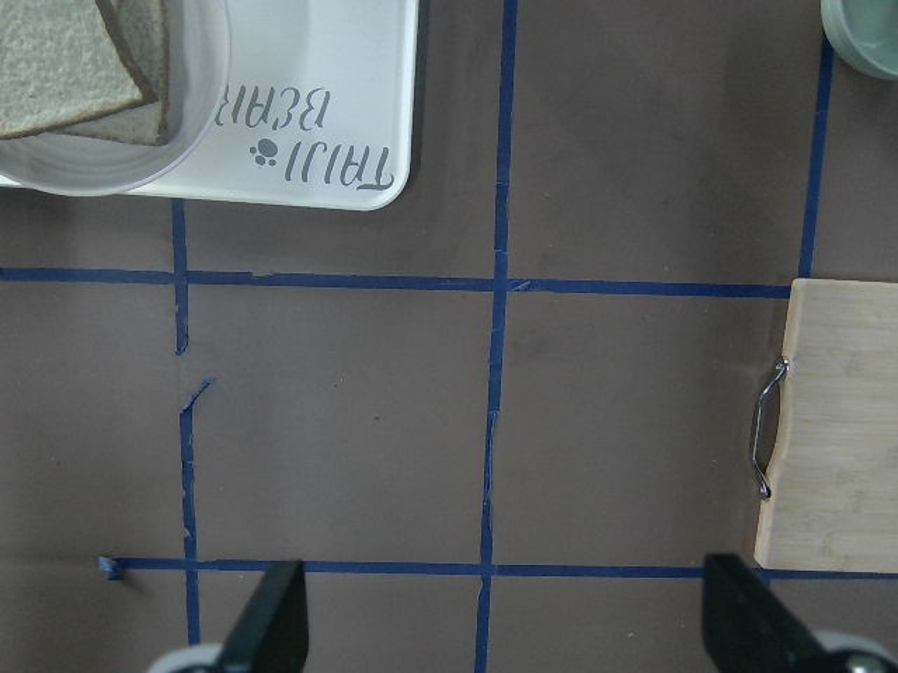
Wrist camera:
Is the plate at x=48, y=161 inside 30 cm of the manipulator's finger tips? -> no
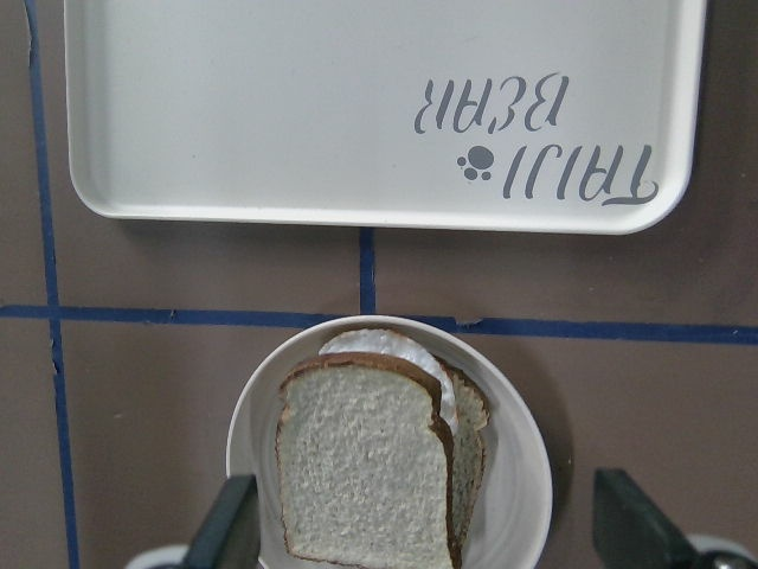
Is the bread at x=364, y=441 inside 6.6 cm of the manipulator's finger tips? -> no
